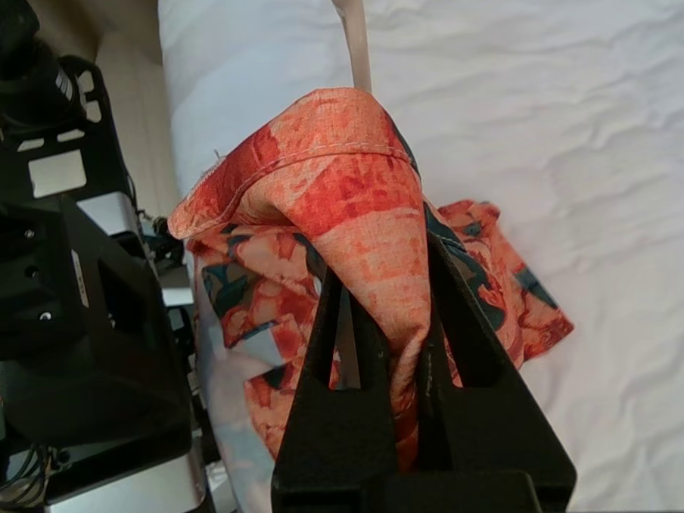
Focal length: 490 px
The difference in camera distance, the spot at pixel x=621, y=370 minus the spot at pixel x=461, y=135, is -9.3 cm.
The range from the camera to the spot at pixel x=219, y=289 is 55.2 cm.
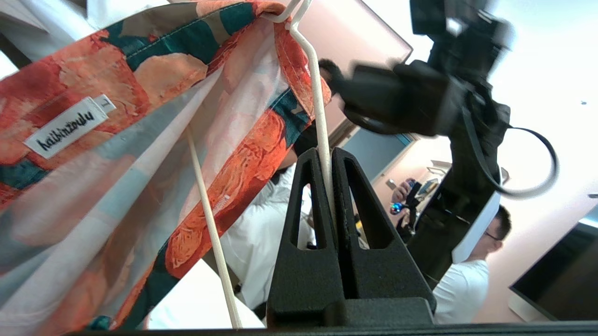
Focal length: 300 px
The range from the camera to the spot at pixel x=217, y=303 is 67.3 cm.
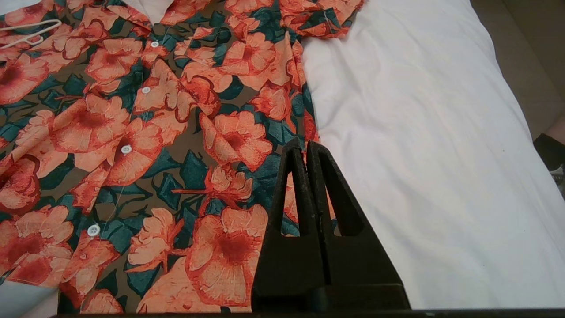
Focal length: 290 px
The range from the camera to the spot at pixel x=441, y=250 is 27.3 cm.
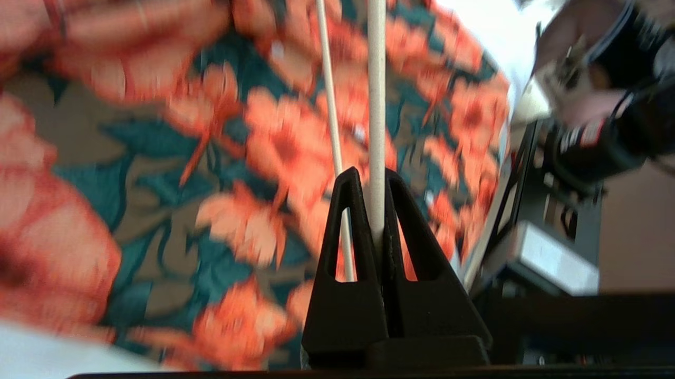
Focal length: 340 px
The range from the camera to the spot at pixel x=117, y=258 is 20.4 cm.
